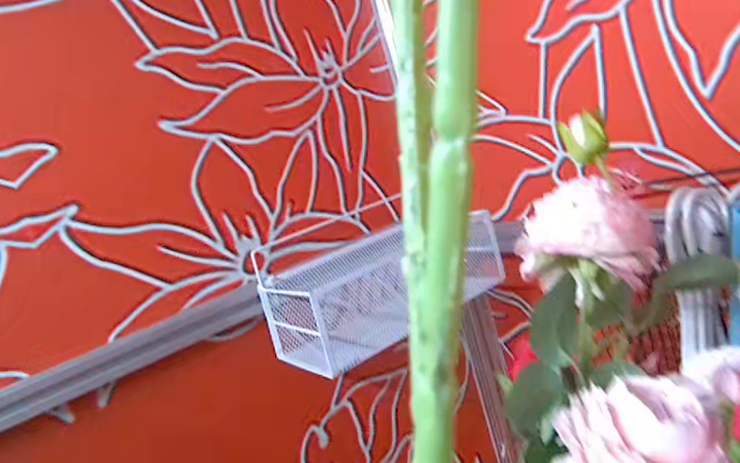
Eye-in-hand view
<question>how far away is the surface at <223, 284> from the surface at <629, 25>
Reply in plain English.</question>
<answer>Close to 0.513 m.</answer>
<question>what depth is the surface at <353, 265> at
Reply in plain English.</question>
<answer>Roughly 0.751 m.</answer>
<question>How far do you reckon the surface at <353, 265> is from the surface at <645, 225>? Reply in plain English.</question>
<answer>Straight line: 0.446 m.</answer>
<question>Is the surface at <152, 431> less than 0.33 m out from the lens?</question>
<answer>No.</answer>
<question>Which of these two is further from the camera: the surface at <223, 284>, the surface at <419, 175>? Reply in plain English.</question>
<answer>The surface at <223, 284>, it's more distant.</answer>
<question>From the camera's point of view, how much farther is the surface at <549, 17> than the surface at <645, 225>? Reply in plain English.</question>
<answer>by 0.318 m</answer>
